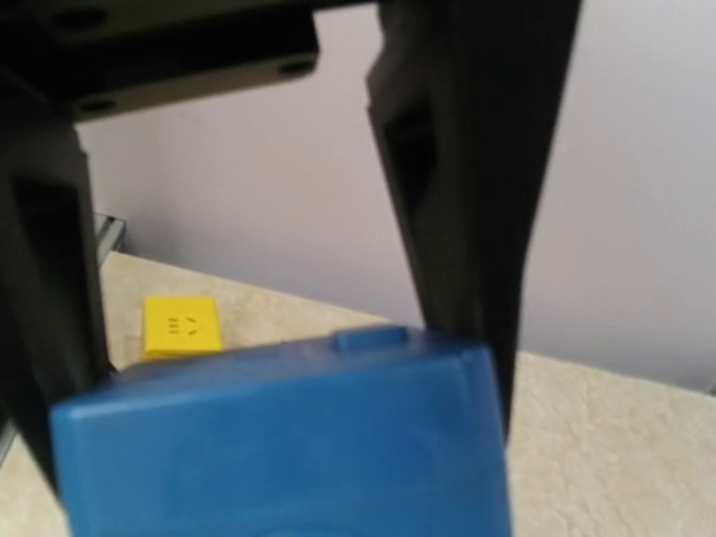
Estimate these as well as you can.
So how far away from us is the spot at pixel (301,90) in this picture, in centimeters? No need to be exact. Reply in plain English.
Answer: The distance from the camera to the spot at pixel (301,90) is 58 centimeters.
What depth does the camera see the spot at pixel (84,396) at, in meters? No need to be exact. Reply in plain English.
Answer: From where the picture was taken, the spot at pixel (84,396) is about 0.08 meters away.
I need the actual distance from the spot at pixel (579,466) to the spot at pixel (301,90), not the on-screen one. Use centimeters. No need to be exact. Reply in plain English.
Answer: The spot at pixel (301,90) lies at a distance from the spot at pixel (579,466) of about 42 centimeters.
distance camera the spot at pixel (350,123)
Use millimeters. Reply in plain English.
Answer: The distance between the lens and the spot at pixel (350,123) is 596 millimeters.
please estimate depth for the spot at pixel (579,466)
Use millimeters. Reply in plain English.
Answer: In camera coordinates, the spot at pixel (579,466) has a depth of 597 millimeters.
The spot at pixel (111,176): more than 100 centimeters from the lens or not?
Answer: No.
